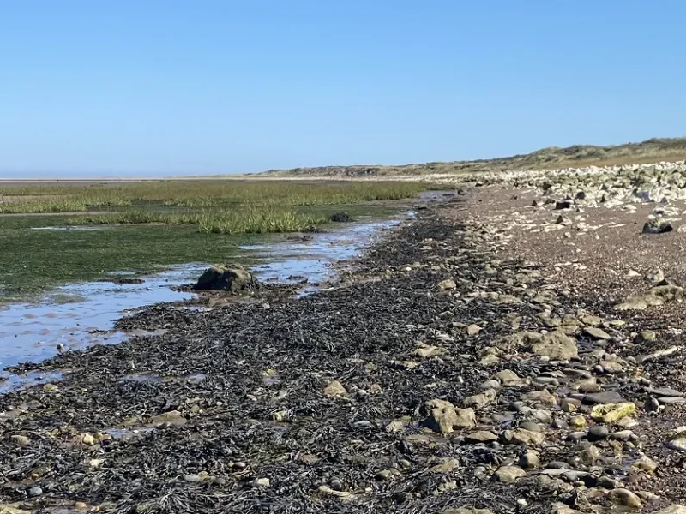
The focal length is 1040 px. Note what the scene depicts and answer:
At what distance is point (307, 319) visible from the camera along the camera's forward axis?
37.0 ft

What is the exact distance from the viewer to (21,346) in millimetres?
10536

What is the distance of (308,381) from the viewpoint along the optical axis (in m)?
8.15

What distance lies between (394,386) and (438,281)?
633 cm

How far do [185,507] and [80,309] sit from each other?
8.25 meters

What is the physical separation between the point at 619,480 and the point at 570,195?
30.2m

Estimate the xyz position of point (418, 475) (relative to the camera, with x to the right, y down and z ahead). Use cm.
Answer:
(40, 116, 552)

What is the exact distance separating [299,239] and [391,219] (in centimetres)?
799

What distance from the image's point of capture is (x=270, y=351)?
31.3ft

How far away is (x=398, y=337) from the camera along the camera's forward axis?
9784 mm

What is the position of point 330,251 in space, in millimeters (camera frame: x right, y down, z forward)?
(-240, -114, 21504)

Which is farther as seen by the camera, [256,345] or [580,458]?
[256,345]

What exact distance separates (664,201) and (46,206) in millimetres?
25621

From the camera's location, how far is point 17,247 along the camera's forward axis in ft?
75.2

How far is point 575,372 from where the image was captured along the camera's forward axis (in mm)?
7681

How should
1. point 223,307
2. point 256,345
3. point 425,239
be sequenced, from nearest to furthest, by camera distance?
point 256,345
point 223,307
point 425,239

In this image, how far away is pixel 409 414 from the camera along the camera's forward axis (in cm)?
695

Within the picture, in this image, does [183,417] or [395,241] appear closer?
[183,417]

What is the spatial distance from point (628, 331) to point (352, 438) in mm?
3855

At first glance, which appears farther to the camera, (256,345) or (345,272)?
(345,272)

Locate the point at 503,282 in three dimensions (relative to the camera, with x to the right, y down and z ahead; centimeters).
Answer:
(212, 33, 1358)

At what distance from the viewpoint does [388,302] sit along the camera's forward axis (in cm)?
1232

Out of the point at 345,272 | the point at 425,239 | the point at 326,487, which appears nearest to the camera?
the point at 326,487
